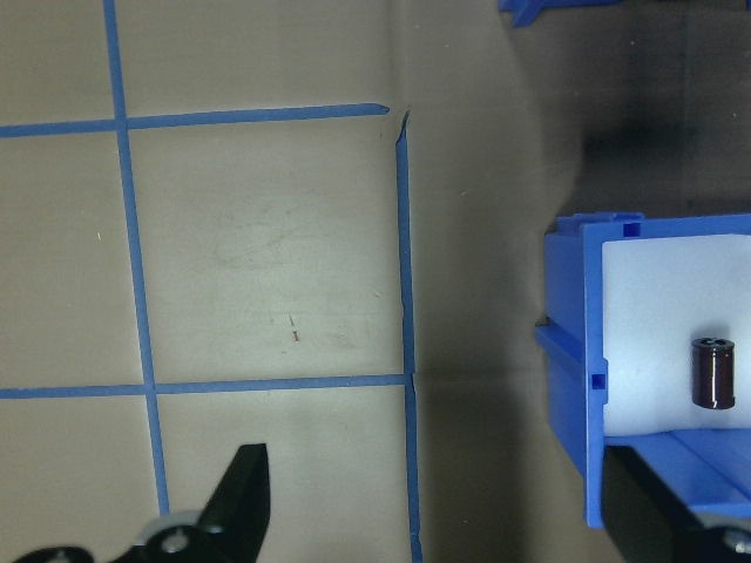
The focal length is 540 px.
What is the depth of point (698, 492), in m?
0.37
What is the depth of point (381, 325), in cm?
48.6
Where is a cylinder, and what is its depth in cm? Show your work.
Pixel: (712, 393)
Endpoints: (713, 338), (713, 408)
Span in pixels = 408 − 338 = 70 px
Physical span ≈ 5.6 cm
Depth = focal length × physical span / span in pixels = 540 × 5.6 / 70 = 43.2 cm
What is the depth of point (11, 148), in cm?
47.3
